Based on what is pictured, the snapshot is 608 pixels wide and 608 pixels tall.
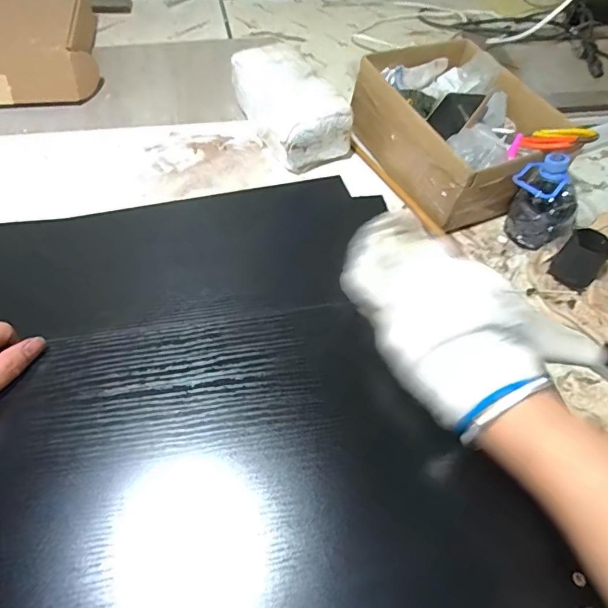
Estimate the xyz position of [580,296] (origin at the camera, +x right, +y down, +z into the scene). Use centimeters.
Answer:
(40.4, -1.1, 66.2)

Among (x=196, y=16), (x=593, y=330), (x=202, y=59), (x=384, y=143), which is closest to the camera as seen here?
(x=593, y=330)

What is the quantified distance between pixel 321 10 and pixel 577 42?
23.71 inches

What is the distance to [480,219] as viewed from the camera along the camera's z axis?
0.743 meters

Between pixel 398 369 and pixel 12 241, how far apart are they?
58.4 cm

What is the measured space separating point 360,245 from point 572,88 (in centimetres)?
80.0

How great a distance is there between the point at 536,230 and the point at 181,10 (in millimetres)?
974

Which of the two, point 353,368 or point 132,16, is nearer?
point 353,368

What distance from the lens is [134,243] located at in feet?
2.213

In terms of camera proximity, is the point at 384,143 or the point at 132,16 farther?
the point at 132,16

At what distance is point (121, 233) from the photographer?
26.30 inches

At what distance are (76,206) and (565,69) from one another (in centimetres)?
100.4

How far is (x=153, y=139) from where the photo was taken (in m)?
0.802

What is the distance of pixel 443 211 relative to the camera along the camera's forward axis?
2.273 feet

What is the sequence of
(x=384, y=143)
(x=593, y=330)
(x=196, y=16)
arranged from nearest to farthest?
(x=593, y=330) < (x=384, y=143) < (x=196, y=16)

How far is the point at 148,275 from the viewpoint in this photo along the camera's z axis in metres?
0.690

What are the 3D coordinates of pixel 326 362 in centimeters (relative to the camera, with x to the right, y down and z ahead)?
(3.7, 9.5, 73.6)

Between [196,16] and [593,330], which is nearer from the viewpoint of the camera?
[593,330]

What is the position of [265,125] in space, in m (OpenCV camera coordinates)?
(-0.066, -0.301, 0.766)

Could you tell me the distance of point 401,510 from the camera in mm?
675

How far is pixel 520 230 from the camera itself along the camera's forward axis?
2.351ft

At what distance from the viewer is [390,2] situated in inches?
46.68

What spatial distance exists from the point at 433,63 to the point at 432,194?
0.335 metres
